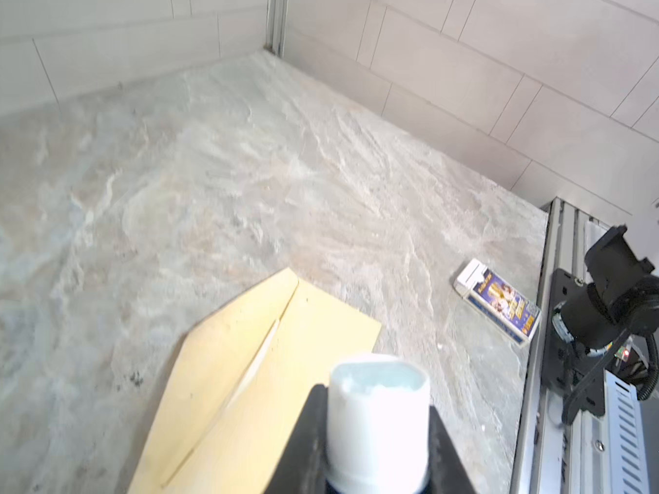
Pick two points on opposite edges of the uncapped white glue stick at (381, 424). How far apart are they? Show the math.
Physical size ≈ 2.2 cm
Edges: (326, 423), (429, 425)
Apparent size = √((429 - 326)² + (425 - 423)²) = 103 px
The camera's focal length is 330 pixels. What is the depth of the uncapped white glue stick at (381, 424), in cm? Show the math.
Depth = focal length × physical size / apparent size = 330 × 2.2 / 103 = 7.0 cm
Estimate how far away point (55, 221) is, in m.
0.353
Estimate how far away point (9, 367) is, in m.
0.262
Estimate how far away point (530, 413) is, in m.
0.354
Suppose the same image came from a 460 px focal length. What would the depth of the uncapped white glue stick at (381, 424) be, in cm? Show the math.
Depth = focal length × physical size / apparent size = 460 × 2.2 / 103 = 9.8 cm
